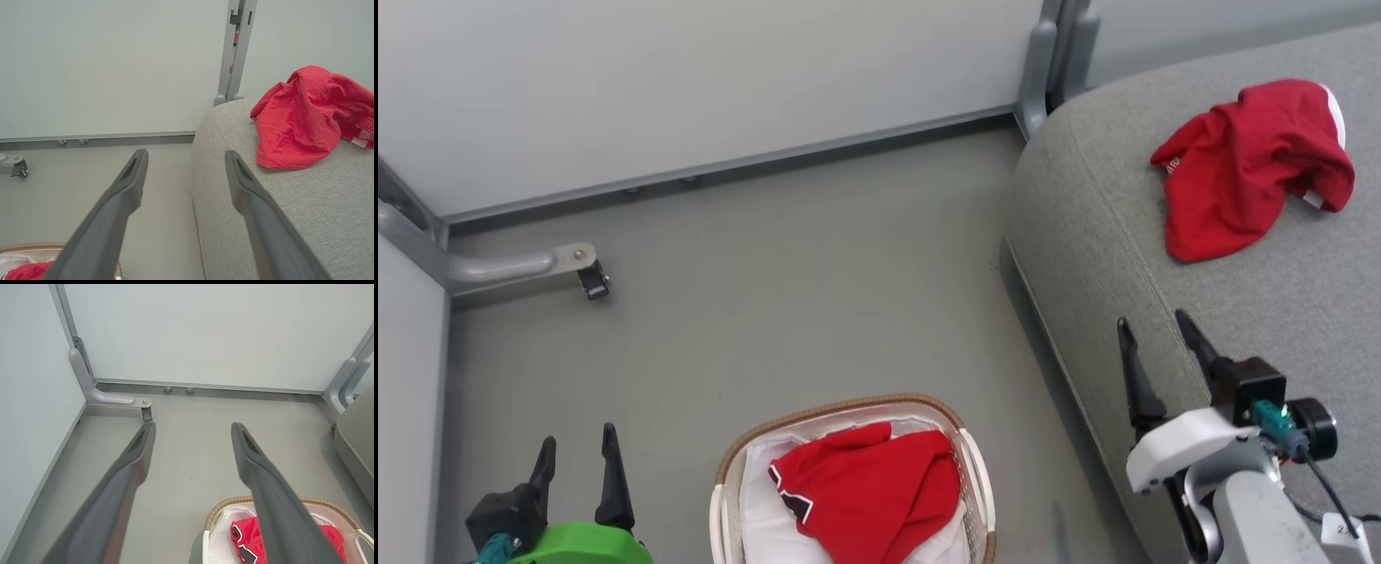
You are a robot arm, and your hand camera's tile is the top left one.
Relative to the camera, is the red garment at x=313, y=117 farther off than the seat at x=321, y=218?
Yes

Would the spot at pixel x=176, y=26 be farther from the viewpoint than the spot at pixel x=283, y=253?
Yes

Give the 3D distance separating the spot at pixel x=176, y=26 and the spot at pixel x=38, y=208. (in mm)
702 mm

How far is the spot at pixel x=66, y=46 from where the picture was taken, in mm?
560 mm

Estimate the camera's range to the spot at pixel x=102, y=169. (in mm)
717 mm

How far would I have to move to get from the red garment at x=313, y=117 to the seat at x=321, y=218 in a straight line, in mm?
118 mm

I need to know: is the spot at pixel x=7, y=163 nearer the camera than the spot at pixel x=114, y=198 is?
No

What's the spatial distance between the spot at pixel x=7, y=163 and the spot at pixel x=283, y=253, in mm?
869 mm

